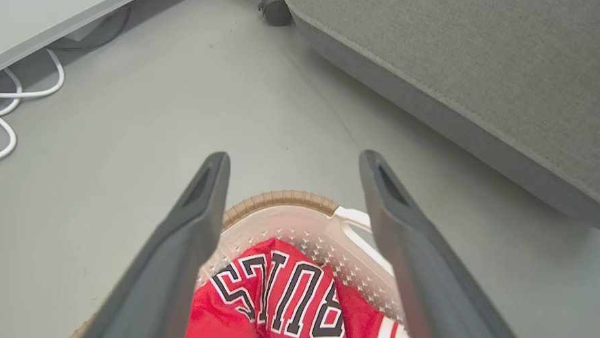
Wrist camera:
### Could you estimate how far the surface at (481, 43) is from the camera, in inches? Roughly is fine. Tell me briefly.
The surface at (481, 43) has a depth from the camera of 11 inches.

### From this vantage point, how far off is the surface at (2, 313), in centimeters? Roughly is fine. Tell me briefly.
The surface at (2, 313) appears at a camera distance of 36 centimeters.

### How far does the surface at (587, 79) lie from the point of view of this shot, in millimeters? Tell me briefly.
The distance between the lens and the surface at (587, 79) is 242 millimeters.

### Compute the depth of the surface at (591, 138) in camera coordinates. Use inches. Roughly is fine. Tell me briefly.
The distance between the lens and the surface at (591, 138) is 11 inches.

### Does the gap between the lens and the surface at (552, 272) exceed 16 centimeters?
yes

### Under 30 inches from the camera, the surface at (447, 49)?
yes

